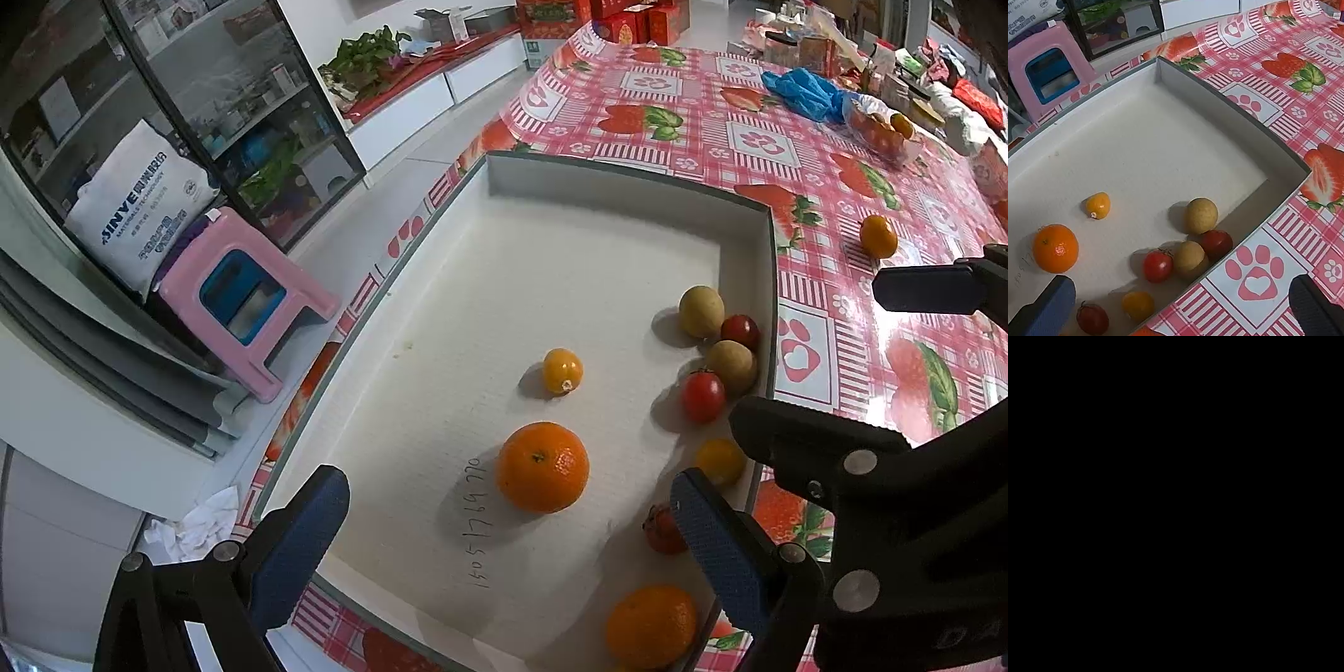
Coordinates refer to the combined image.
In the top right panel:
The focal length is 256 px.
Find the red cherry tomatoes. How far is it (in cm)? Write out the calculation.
Location: (1158, 265)
Endpoints: (1158, 250), (1158, 283)
Span in the image = 283 - 250 = 33 px
True span ≈ 2.4 cm
Depth = focal length * true span / span in the image = 256 * 2.4 / 33 = 18.6 cm
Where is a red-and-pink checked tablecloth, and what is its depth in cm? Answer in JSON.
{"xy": [1333, 262], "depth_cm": 18.1}
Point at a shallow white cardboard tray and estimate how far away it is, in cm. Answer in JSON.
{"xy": [1229, 102], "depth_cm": 21.9}
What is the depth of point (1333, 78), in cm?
28.0
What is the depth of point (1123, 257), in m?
0.198
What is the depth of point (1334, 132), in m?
0.238
